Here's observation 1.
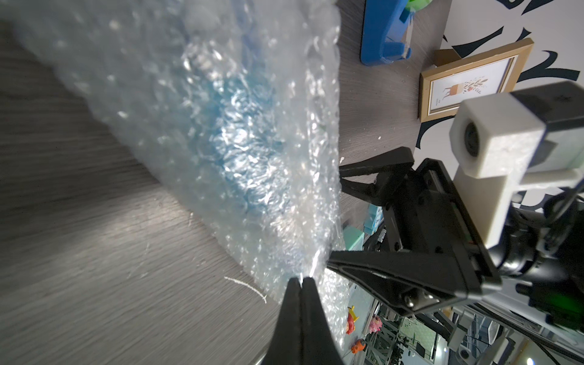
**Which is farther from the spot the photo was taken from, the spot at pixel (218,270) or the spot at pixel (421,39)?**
the spot at pixel (421,39)

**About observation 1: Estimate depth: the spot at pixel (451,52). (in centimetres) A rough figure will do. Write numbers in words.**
fifty-three centimetres

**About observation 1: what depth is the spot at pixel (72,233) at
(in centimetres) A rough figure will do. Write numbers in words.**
eight centimetres

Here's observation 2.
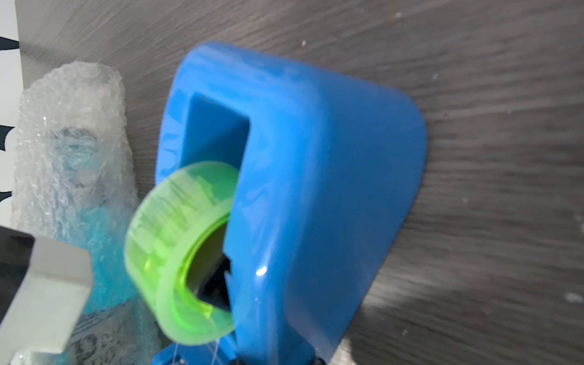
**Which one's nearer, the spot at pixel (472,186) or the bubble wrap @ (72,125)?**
the spot at pixel (472,186)

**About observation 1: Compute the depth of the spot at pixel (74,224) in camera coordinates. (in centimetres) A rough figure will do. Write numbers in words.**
eight centimetres

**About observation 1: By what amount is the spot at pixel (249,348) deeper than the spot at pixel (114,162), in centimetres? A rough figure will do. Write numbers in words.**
twelve centimetres

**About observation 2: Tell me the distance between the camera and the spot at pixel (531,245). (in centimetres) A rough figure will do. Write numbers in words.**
seven centimetres

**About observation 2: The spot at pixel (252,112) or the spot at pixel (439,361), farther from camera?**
the spot at pixel (439,361)

